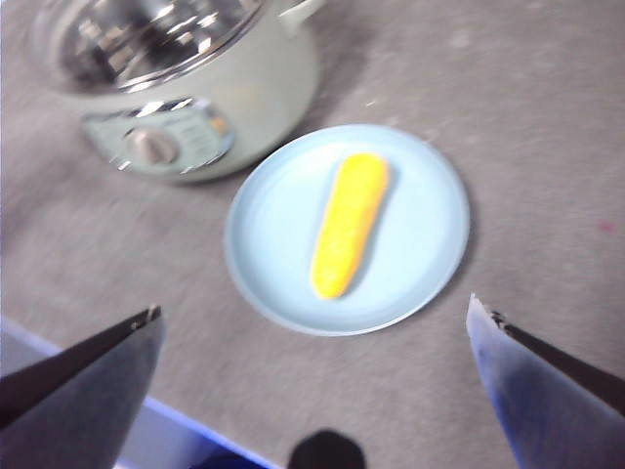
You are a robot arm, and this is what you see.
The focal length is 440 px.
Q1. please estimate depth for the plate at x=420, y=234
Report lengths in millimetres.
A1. approx. 360 mm

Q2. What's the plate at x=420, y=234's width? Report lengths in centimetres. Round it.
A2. approx. 20 cm

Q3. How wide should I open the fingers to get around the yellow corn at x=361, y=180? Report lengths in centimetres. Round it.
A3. approx. 4 cm

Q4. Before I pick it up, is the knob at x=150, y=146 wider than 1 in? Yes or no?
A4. yes

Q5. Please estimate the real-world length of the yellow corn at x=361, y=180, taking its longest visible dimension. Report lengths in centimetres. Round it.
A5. approx. 13 cm

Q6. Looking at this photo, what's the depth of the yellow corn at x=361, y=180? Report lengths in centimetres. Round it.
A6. approx. 36 cm

